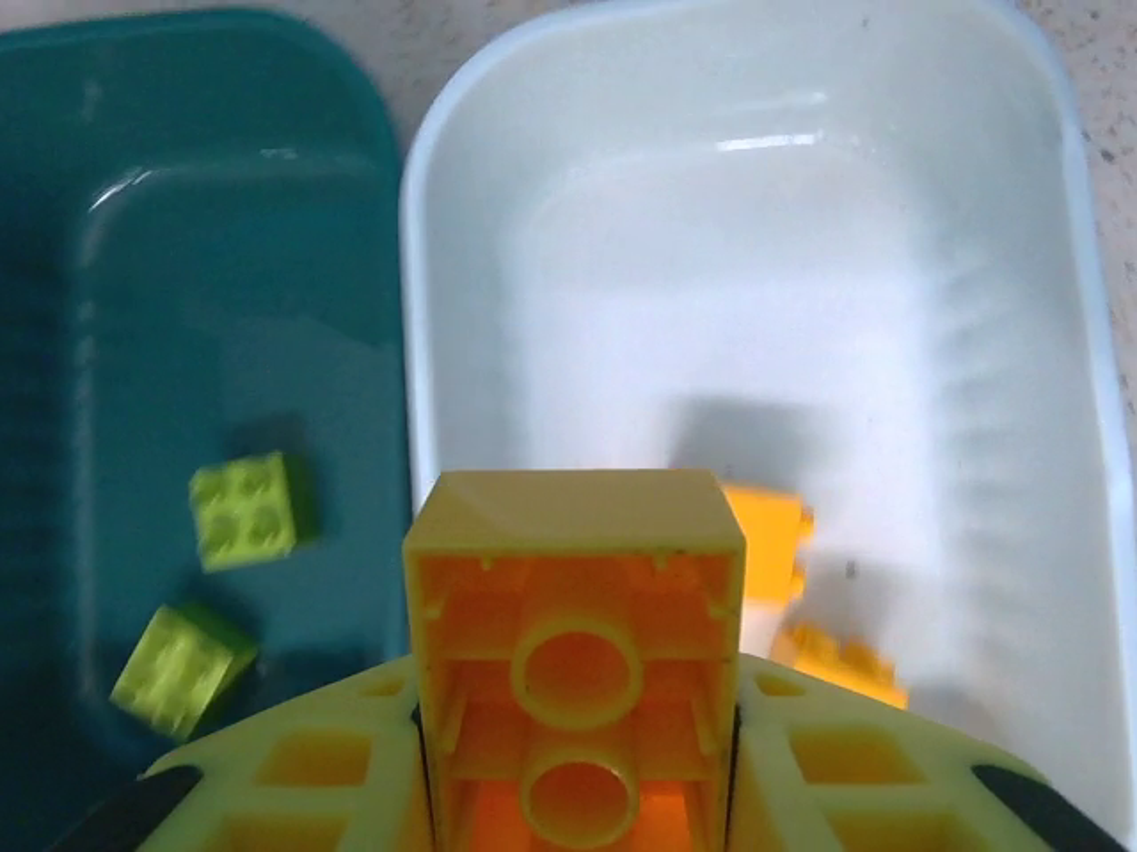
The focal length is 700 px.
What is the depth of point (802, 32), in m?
0.183
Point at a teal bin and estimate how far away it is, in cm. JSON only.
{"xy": [199, 164], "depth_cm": 25.1}
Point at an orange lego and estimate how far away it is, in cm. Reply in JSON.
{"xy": [574, 595], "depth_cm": 6.8}
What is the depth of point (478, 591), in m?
0.072
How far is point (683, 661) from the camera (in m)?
0.073
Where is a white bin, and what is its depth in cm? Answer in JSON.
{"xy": [759, 240], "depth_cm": 22.7}
